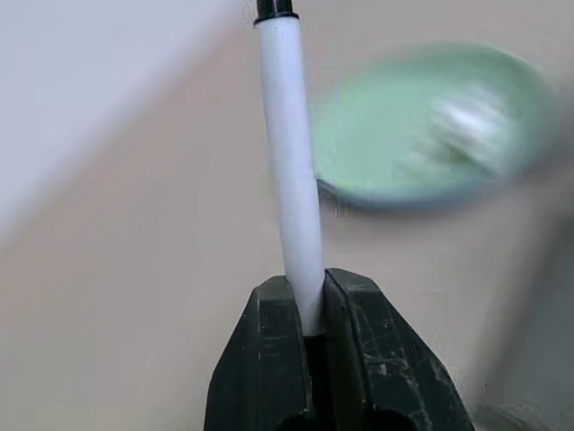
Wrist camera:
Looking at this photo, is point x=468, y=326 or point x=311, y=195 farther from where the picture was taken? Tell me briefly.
point x=468, y=326
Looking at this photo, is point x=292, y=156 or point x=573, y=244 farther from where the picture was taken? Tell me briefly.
point x=573, y=244
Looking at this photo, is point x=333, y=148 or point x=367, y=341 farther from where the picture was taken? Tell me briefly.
point x=333, y=148
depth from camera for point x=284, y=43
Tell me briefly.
Close to 0.088 meters.
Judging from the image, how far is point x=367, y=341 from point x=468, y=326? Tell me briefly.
About 0.224 meters.
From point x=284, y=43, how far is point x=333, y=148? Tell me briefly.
Best guess: 0.338 meters.
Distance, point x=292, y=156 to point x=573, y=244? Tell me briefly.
~0.261 meters
